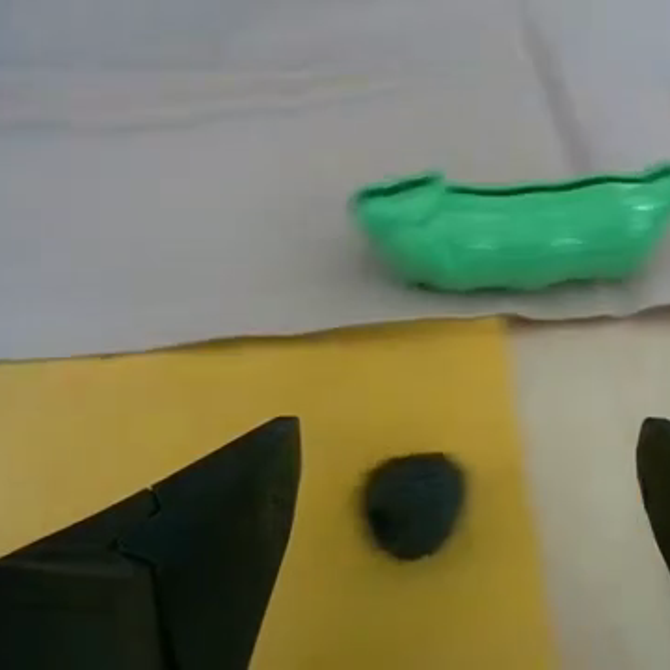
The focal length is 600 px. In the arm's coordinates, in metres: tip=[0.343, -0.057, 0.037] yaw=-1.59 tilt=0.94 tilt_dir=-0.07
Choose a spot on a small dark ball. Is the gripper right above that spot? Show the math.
Small dark ball: at (414, 503)
Spot straight below the gripper: (442, 500)
Error right in the image ≈ -0.006 m
Error up in the image ≈ -0.001 m
Image right, in the arm's axes = (cos(yaw), sin(yaw)) = (cos(-1.59), sin(-1.59)) = (-0.019, -1.000)
Image up, in the arm's axes = (-sin(yaw), cos(yaw)) = (1.000, -0.019)
Move = error right × image right + error up × image up = -0.006 × (-0.019, -1.000) + (-0.001) × (1.000, -0.019) = (-0.001, 0.006) m
New position = tip + move = (0.343, -0.057) + (-0.001, 0.006) = (0.342, -0.051) m
Distance to move = √((-0.001)² + 0.006²) = 0.006 m
Lined up (within 0.02 m)? 0.006 < 0.02, so yes
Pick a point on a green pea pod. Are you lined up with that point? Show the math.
Green pea pod: at (520, 227)
Spot straight below the gripper: (442, 500)
Error right in the image ≈ 0.023 m
Error up in the image ≈ 0.069 m
Image right, in the arm's axes = (cos(yaw), sin(yaw)) = (cos(-1.59), sin(-1.59)) = (-0.019, -1.000)
Image up, in the arm's axes = (-sin(yaw), cos(yaw)) = (1.000, -0.019)
Move = error right × image right + error up × image up = 0.023 × (-0.019, -1.000) + 0.069 × (1.000, -0.019) = (0.069, -0.024) m
New position = tip + move = (0.343, -0.057) + (0.069, -0.024) = (0.412, -0.081) m
Distance to move = √(0.069² + (-0.024)²) = 0.073 m
Lined up (within 0.02 m)? 0.073 ≥ 0.02, so no
